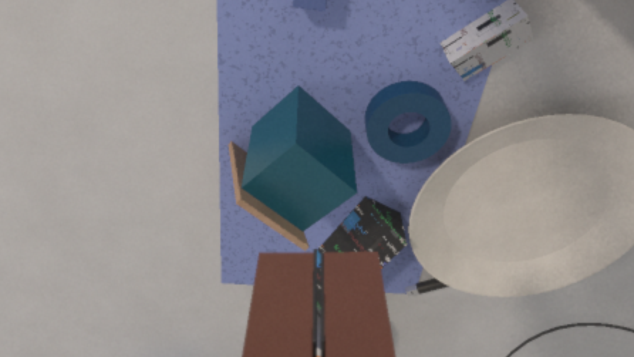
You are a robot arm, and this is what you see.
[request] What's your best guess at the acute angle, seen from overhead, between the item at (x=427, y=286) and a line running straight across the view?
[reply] 23 degrees
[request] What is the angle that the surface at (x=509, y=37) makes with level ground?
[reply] 40 degrees
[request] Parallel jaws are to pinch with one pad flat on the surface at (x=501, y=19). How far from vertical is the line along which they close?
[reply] 90 degrees
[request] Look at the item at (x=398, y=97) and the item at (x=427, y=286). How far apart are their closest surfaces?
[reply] 16.5 cm
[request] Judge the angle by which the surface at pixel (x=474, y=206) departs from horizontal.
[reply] 0 degrees
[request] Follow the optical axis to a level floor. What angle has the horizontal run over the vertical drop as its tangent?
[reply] 39 degrees
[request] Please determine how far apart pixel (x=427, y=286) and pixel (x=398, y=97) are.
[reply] 23.1 cm
